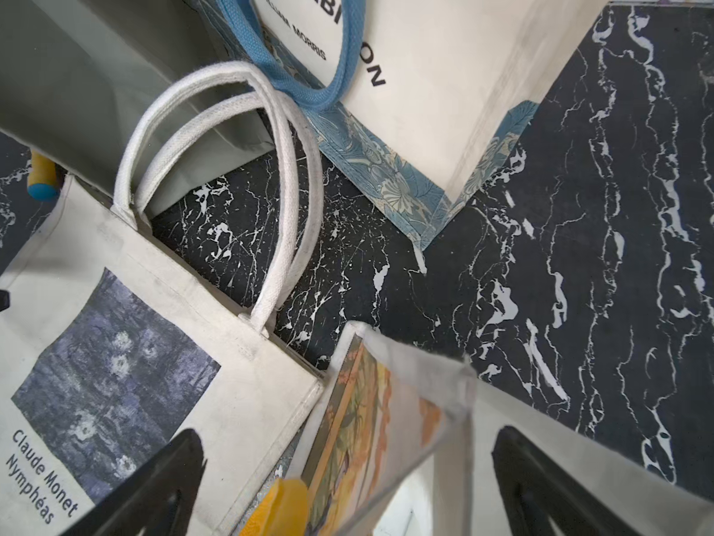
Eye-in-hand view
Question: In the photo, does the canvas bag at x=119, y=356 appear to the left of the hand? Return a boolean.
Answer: true

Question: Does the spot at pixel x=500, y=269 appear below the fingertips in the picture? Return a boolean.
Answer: False.

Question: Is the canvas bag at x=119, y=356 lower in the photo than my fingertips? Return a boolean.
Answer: False.

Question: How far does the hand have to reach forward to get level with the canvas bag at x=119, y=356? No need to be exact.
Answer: Something like 18cm.

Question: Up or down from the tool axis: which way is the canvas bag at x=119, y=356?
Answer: It's down.

